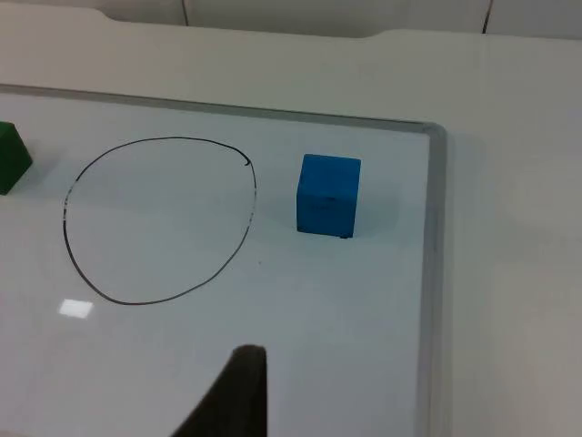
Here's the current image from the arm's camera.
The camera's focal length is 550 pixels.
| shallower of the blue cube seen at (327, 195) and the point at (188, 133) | blue cube seen at (327, 195) |
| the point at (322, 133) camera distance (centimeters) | 56.9 |
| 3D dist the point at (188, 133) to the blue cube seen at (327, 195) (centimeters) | 20.8 |
